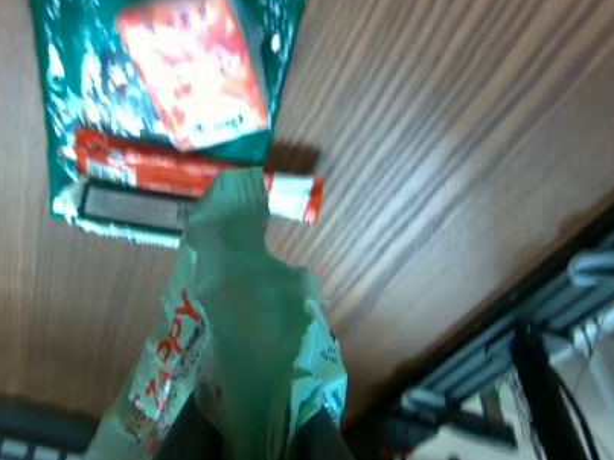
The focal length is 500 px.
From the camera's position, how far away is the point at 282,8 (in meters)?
0.241

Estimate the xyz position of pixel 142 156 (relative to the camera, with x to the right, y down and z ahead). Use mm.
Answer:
(-99, -44, 289)

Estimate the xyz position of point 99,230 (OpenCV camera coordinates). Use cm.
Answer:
(-13.3, 0.1, 30.5)

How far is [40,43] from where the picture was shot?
0.252m

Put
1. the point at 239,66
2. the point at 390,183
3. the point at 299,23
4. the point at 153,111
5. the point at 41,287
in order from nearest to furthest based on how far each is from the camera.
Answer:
the point at 239,66 < the point at 299,23 < the point at 153,111 < the point at 390,183 < the point at 41,287

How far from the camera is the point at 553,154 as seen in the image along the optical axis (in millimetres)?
313

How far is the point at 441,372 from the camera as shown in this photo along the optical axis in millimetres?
448

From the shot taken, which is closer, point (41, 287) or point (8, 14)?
point (8, 14)

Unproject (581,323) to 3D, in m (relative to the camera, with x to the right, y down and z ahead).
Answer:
(0.207, 0.071, 0.396)

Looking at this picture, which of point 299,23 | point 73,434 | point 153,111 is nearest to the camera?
point 299,23

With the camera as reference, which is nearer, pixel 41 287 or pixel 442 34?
pixel 442 34

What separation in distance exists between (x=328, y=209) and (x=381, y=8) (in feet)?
0.442

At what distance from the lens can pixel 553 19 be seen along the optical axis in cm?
25.7

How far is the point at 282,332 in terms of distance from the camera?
0.306 ft

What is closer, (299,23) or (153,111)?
(299,23)

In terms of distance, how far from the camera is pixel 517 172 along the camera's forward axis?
322 mm

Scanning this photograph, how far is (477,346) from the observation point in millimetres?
418

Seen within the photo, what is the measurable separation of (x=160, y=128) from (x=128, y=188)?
0.152 feet

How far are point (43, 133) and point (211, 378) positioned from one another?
0.906 feet

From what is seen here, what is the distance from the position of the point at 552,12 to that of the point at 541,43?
0.60 inches

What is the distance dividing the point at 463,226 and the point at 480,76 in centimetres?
11.1

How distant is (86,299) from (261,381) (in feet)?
1.245

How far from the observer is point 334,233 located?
0.358 metres
